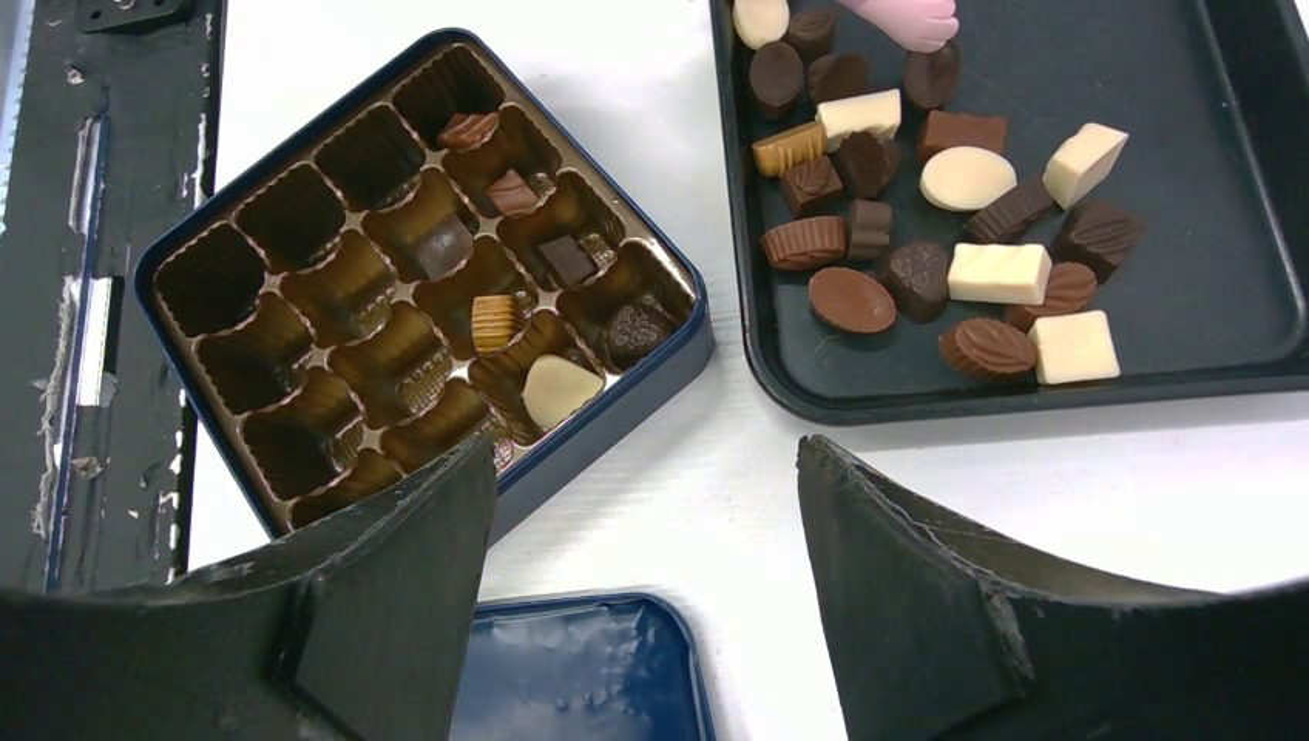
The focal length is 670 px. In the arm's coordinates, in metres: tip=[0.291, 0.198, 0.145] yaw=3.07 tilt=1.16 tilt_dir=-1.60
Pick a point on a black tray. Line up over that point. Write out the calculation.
Black tray: pixel (1184, 70)
Where the gripper would land: (682, 499)
Gap right in the picture ≈ 0.233 m
Gap up in the picture ≈ 0.190 m
Picture right, in the arm's axes = (cos(yaw), sin(yaw)) = (cos(3.07), sin(3.07)) = (-0.997, 0.072)
Picture up, in the arm's axes = (-sin(yaw), cos(yaw)) = (-0.072, -0.997)
Move = gap right × picture right + gap up × picture up = 0.233 × (-0.997, 0.072) + 0.190 × (-0.072, -0.997) = (-0.246, -0.173) m
Target = tip + move = (0.291, 0.198) + (-0.246, -0.173) = (0.045, 0.025) m
Distance to move = √((-0.246)² + (-0.173)²) = 0.301 m
Lined up before the move (within 0.02 m)? 0.301 ≥ 0.02, so no
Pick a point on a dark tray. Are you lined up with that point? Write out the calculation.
Dark tray: pixel (579, 664)
Where the gripper would land: (682, 499)
Gap right in the picture ≈ -0.042 m
Gap up in the picture ≈ -0.065 m
Picture right, in the arm's axes = (cos(yaw), sin(yaw)) = (cos(3.07), sin(3.07)) = (-0.997, 0.072)
Picture up, in the arm's axes = (-sin(yaw), cos(yaw)) = (-0.072, -0.997)
Move = gap right × picture right + gap up × picture up = -0.042 × (-0.997, 0.072) + (-0.065) × (-0.072, -0.997) = (0.047, 0.062) m
Target = tip + move = (0.291, 0.198) + (0.047, 0.062) = (0.338, 0.260) m
Distance to move = √(0.047² + 0.062²) = 0.078 m
Lined up (within 0.02 m)? 0.078 ≥ 0.02, so no
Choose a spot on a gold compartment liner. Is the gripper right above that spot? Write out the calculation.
Gold compartment liner: pixel (266, 270)
Where the gripper would land: (682, 499)
Gap right in the picture ≈ -0.178 m
Gap up in the picture ≈ 0.097 m
Picture right, in the arm's axes = (cos(yaw), sin(yaw)) = (cos(3.07), sin(3.07)) = (-0.997, 0.072)
Picture up, in the arm's axes = (-sin(yaw), cos(yaw)) = (-0.072, -0.997)
Move = gap right × picture right + gap up × picture up = -0.178 × (-0.997, 0.072) + 0.097 × (-0.072, -0.997) = (0.170, -0.110) m
Target = tip + move = (0.291, 0.198) + (0.170, -0.110) = (0.461, 0.088) m
Distance to move = √(0.170² + (-0.110)²) = 0.202 m
Lined up (within 0.02 m)? 0.202 ≥ 0.02, so no
